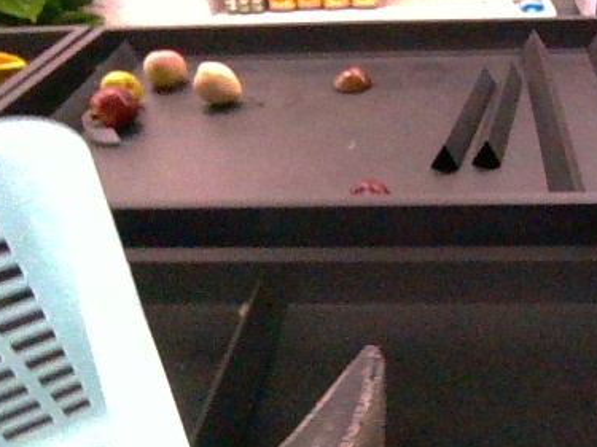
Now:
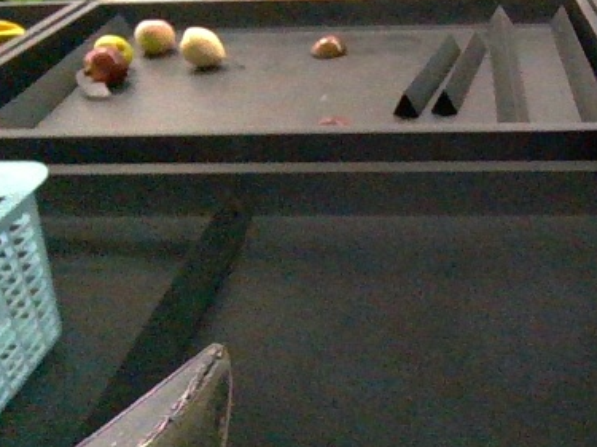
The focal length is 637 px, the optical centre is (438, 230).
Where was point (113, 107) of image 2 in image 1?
[125, 157]
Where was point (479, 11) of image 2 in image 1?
[511, 35]
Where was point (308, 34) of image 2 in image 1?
[328, 62]
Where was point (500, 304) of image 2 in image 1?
[579, 427]
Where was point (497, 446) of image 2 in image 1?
out of view
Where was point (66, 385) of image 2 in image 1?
out of view
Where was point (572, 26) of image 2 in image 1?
out of view
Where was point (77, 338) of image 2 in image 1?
out of view
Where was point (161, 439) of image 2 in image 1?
on the gripper
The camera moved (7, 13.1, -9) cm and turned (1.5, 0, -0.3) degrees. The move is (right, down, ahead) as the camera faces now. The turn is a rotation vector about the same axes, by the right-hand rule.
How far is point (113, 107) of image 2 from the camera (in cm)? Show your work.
In image 1: (125, 157)
Lens distortion: small
Without the rotation = (125, 157) rotated by (-1.5, 0, 0.3) degrees = (126, 172)
Parallax in y = 172 − 107 = 65 px
Pixels from centre = 172 − 230 = -58 px
Depth = (focal length × move down − pixels from centre × move ahead) ÷ parallax = (637 × 13.1 − (-58) × (-9)) ÷ 65 = (8344.7 − 522) ÷ 65 = 7822.7 ÷ 65 = 120.3 cm
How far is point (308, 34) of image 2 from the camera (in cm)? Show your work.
In image 1: (328, 62)
Lens distortion: small
Without the rotation = (328, 62) rotated by (-1.5, 0, 0.3) degrees = (330, 79)
Parallax in y = 79 − 34 = 45 px
Pixels from centre = 79 − 230 = -151 px
Depth = (focal length × move down − pixels from centre × move ahead) ÷ parallax = (637 × 13.1 − (-151) × (-9)) ÷ 45 = (8344.7 − 1359) ÷ 45 = 6985.7 ÷ 45 = 155.2 cm
